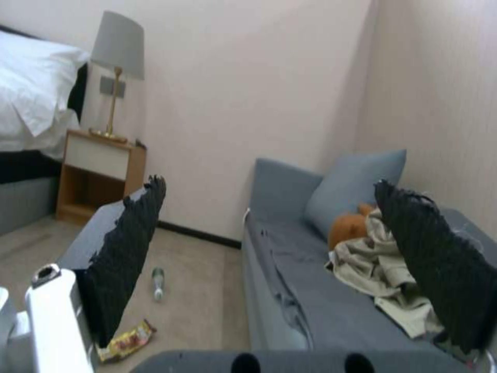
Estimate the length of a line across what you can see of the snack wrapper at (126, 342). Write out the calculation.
Actual size ≈ 7.0 cm
Opposite edges: (121, 334), (133, 352)
Size in the image = √((133 - 121)² + (352 - 334)²) = 22 px
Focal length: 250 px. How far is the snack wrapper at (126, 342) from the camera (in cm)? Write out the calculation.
Depth = focal length × actual size / size in the image = 250 × 7.0 / 22 = 79.5 cm
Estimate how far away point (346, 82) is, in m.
2.041
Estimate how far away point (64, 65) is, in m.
1.683
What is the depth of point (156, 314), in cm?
104.7
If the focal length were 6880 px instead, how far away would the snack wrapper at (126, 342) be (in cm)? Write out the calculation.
Depth = focal length × actual size / size in the image = 6880 × 7.0 / 22 = 2189.1 cm
